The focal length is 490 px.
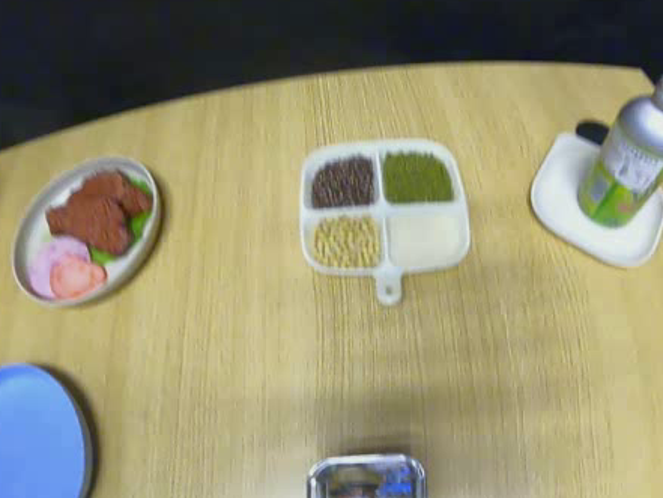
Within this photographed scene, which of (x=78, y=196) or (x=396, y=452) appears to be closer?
(x=396, y=452)

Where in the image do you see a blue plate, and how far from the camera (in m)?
(21, 450), 0.389 m

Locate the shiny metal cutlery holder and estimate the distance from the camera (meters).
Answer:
(369,482), 0.309 meters

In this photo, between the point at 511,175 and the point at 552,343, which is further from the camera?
the point at 511,175

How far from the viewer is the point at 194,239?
0.496m

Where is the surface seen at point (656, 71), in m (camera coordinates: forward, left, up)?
(0.630, -0.536, 0.358)

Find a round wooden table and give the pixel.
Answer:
(582, 393)

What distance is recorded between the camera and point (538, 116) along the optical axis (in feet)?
1.668

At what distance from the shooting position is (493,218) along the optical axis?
44.6 cm

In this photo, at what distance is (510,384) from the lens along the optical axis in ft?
1.190

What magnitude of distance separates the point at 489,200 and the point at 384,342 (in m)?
0.188

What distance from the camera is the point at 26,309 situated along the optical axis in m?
0.489

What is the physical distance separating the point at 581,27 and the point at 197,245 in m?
0.635

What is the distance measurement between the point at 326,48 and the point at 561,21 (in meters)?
0.346

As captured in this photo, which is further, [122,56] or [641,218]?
[122,56]

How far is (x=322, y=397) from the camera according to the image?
0.384 m

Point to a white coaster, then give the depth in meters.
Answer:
(573,223), 0.423 meters

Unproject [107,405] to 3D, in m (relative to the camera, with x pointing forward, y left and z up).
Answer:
(0.411, 0.212, -0.166)

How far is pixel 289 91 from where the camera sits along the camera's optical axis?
0.597 metres

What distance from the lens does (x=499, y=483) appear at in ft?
1.054

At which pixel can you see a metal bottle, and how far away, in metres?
(633,154), 0.322 metres

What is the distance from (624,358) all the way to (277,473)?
0.312 m
